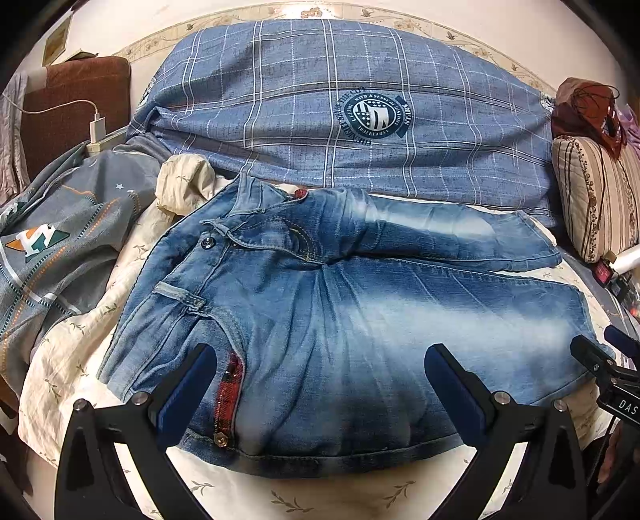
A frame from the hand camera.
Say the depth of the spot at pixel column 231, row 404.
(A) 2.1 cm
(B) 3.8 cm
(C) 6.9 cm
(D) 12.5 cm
D
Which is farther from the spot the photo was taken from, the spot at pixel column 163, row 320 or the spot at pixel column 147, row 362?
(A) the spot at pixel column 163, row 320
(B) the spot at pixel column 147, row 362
A
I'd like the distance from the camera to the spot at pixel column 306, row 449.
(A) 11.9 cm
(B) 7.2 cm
A
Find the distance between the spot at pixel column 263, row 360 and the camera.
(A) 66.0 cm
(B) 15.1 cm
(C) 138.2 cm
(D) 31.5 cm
B
